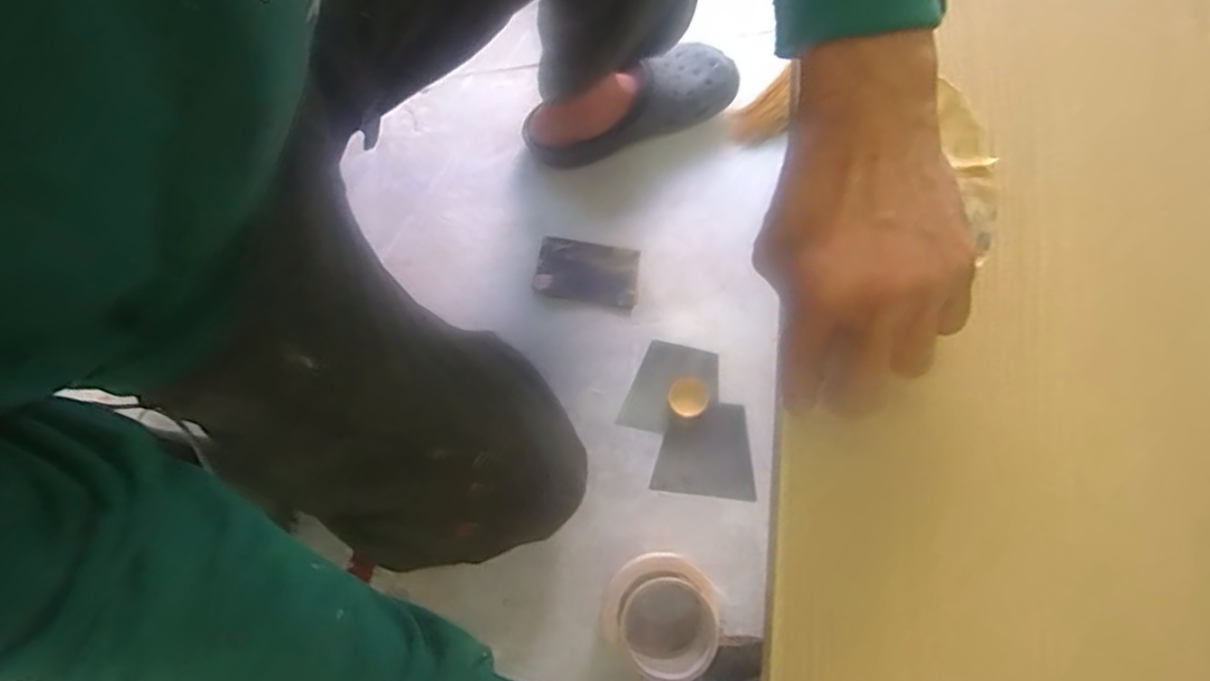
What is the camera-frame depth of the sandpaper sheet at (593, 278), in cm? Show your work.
Edge pixels: (536, 263), (637, 281)
Physical size across the view ≈ 11.6 cm
Apparent size = √((637 - 536)² + (281 - 263)²) = 103 px
Focal length ≈ 640 px
Distance from the camera = focal length · physical size / apparent size = 640 · 11.6 / 103 = 72.1 cm
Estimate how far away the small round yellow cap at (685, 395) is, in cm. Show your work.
Edge pixels: (687, 376), (687, 419)
Physical size across the view ≈ 4.6 cm
Apparent size = 419 - 376 = 43 px
Distance from the camera = focal length · physical size / apparent size = 640 · 4.6 / 43 = 68.5 cm
